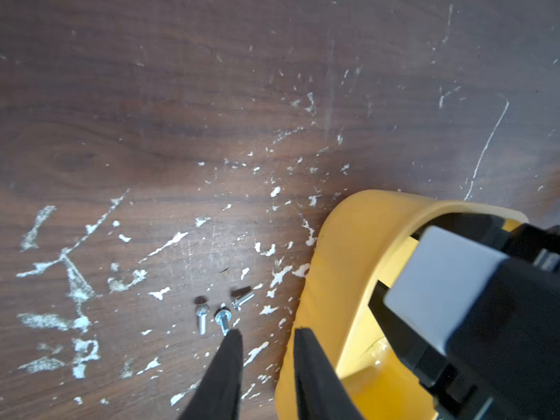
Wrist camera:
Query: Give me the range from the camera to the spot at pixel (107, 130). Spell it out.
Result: eleven centimetres
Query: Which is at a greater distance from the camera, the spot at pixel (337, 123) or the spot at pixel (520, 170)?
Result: the spot at pixel (520, 170)
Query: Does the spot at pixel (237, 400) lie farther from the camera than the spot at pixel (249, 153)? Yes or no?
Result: no
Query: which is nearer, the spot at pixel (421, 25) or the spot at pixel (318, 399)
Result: the spot at pixel (318, 399)
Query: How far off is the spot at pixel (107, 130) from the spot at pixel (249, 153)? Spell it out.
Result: seven centimetres
